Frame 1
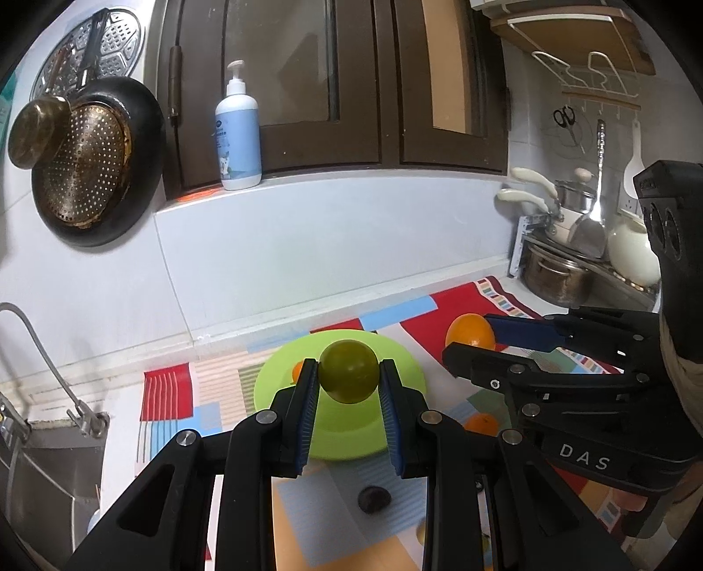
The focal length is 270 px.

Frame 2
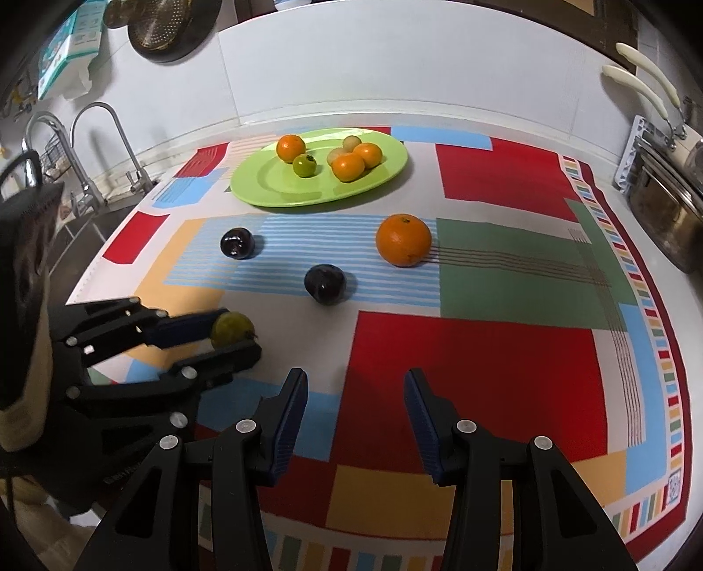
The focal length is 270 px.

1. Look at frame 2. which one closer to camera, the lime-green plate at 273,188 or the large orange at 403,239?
The large orange is closer.
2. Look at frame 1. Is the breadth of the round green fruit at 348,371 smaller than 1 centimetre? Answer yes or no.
No
